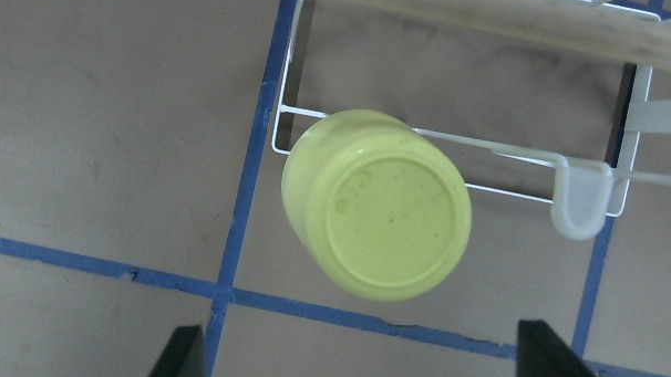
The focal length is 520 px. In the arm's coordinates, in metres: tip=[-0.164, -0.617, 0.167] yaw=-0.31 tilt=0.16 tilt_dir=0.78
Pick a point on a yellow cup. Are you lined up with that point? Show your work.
Yellow cup: at (377, 201)
Going straight down, the gripper lands at: (320, 247)
Gap right in the picture ≈ 0.009 m
Gap up in the picture ≈ 0.041 m
Picture right, in the arm's axes = (cos(yaw), sin(yaw)) = (cos(-0.31), sin(-0.31)) = (0.952, -0.305)
Picture up, in the arm's axes = (-sin(yaw), cos(yaw)) = (0.305, 0.952)
Move = gap right × picture right + gap up × picture up = 0.009 × (0.952, -0.305) + 0.041 × (0.305, 0.952) = (0.021, 0.036) m
New position = tip + move = (-0.164, -0.617) + (0.021, 0.036) = (-0.143, -0.581) m
Distance to move = √(0.021² + 0.036²) = 0.042 m
Lined up (within 0.02 m)? 0.042 ≥ 0.02, so no
